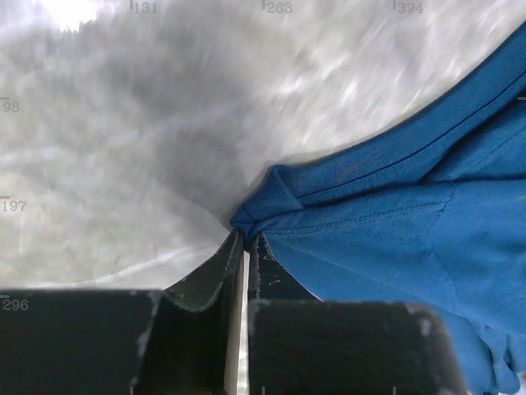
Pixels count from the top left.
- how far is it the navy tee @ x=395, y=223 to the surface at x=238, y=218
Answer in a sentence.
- Between the navy tee @ x=395, y=223 and the surface at x=238, y=218, the distance is 3.0 inches.
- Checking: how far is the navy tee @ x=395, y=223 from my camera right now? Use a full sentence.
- The camera's distance to the navy tee @ x=395, y=223 comes out to 6.2 inches.
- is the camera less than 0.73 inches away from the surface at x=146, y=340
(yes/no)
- no
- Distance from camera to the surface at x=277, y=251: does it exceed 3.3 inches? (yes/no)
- yes
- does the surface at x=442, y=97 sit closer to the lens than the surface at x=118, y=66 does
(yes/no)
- no
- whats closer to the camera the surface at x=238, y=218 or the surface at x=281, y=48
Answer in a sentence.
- Between the surface at x=238, y=218 and the surface at x=281, y=48, the one that comes first in depth is the surface at x=281, y=48.
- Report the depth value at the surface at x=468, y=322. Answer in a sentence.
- The z-distance from the camera to the surface at x=468, y=322 is 8.7 inches.
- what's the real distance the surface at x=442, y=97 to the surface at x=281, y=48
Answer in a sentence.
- The vector from the surface at x=442, y=97 to the surface at x=281, y=48 has a length of 3.0 inches.
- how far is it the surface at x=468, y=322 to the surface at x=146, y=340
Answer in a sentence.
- A straight line from the surface at x=468, y=322 to the surface at x=146, y=340 would be 10.0 inches long.
